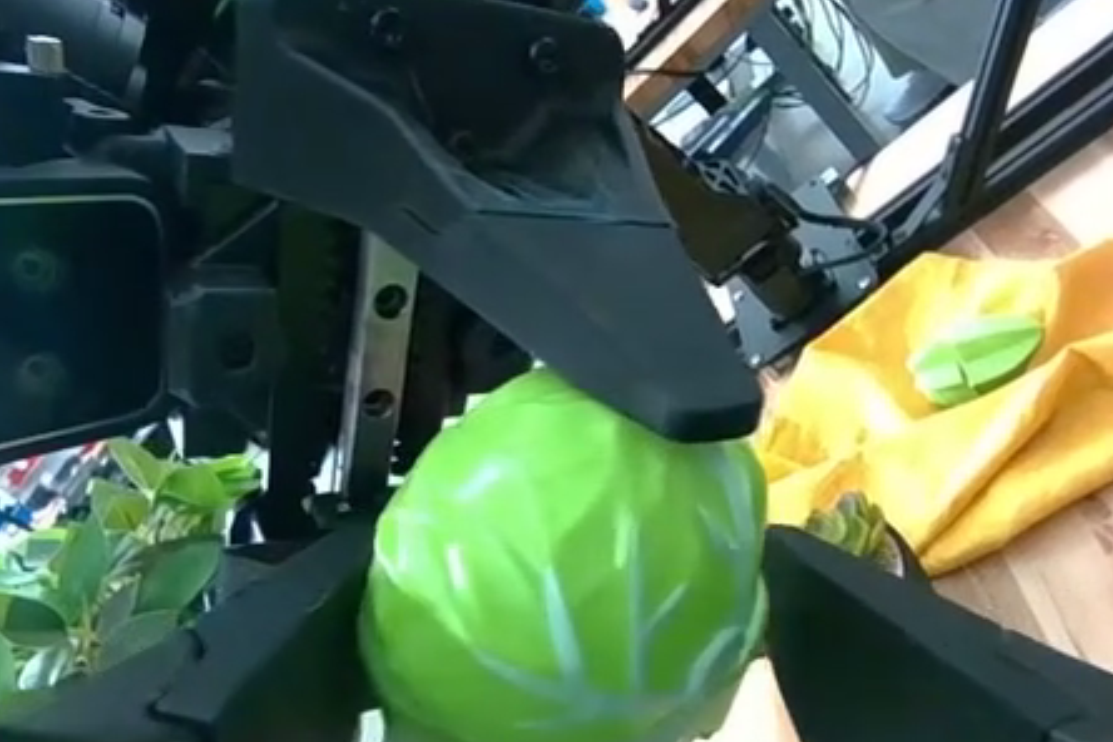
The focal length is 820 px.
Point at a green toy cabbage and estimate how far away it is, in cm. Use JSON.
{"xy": [562, 620], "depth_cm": 7.9}
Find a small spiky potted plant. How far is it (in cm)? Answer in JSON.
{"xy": [851, 527], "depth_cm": 45.2}
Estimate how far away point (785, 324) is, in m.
0.704
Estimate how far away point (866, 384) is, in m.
0.589
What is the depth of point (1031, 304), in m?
0.511
